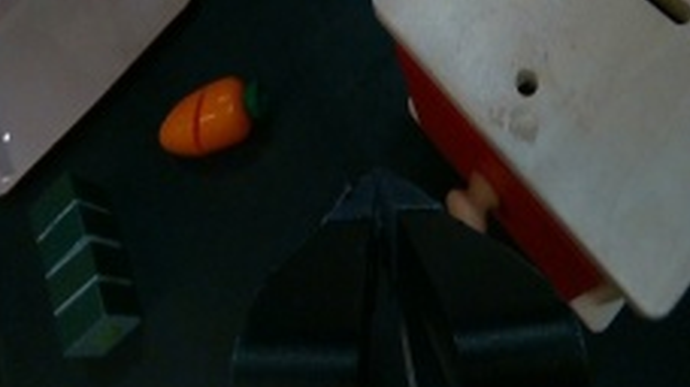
How long do you think the small toy carrot at x=219, y=116 is? Answer in m. 0.078 meters.
Give me the direct distance from the small toy carrot at x=219, y=116 to the plate at x=77, y=13. Answer in m. 0.193 meters.
Is the small toy carrot at x=219, y=116 nearer the camera than the plate at x=77, y=13, or is it the reverse? The small toy carrot.
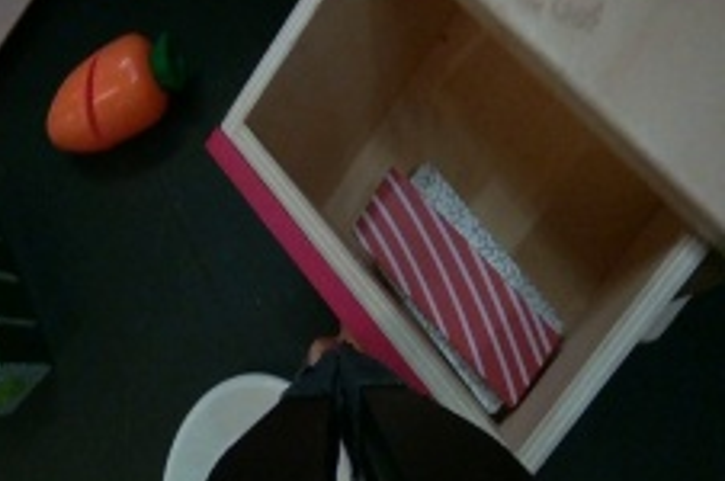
Give me the direct distance from the drawer at x=380, y=68 to the small toy carrot at x=123, y=88. Answer in m. 0.134 meters.
Is the drawer at x=380, y=68 nearer the camera than the plate at x=232, y=405, or is it the reverse? The drawer.
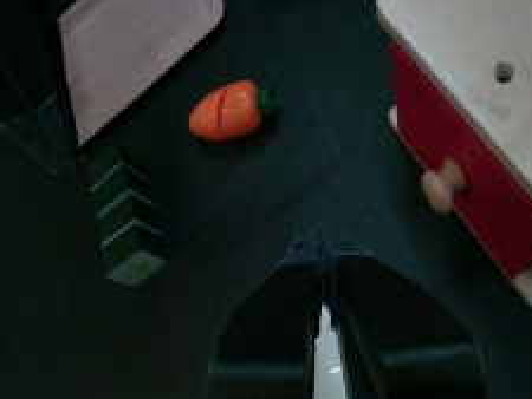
Give me the direct distance from the small toy carrot at x=237, y=109 to the drawer at x=502, y=213. Answer in m. 0.215 meters.
Is the drawer at x=502, y=213 nearer the camera than the small toy carrot at x=237, y=109, or is it the reverse? The drawer.
